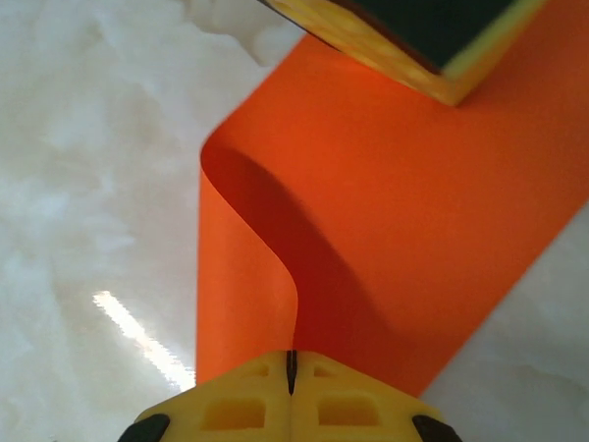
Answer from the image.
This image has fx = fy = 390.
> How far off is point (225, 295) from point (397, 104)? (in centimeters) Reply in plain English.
The vector from point (397, 104) to point (225, 295) has a length of 7.8 cm.
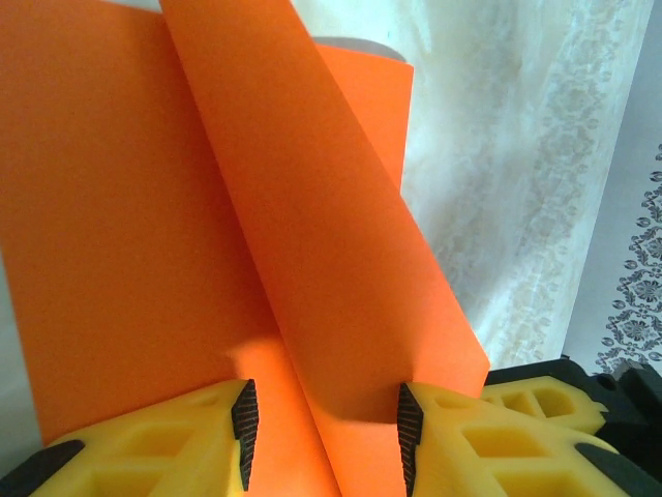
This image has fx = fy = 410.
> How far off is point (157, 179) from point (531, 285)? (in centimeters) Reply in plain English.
The vector from point (531, 285) to point (157, 179) has a length of 30.2 cm.
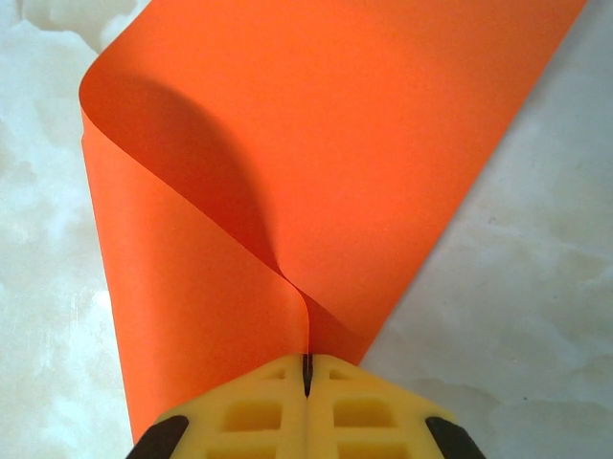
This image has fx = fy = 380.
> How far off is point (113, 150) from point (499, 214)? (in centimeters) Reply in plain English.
The vector from point (499, 214) to point (113, 150) has a length of 10.3 cm.
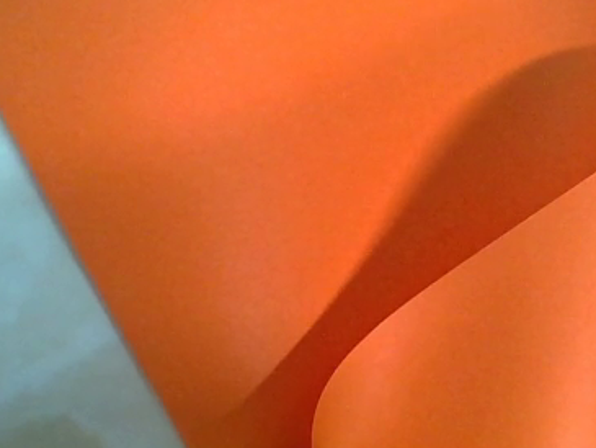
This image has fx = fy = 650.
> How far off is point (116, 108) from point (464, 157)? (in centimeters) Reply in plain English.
The vector from point (464, 157) to point (116, 108) has a length of 5.4 cm.
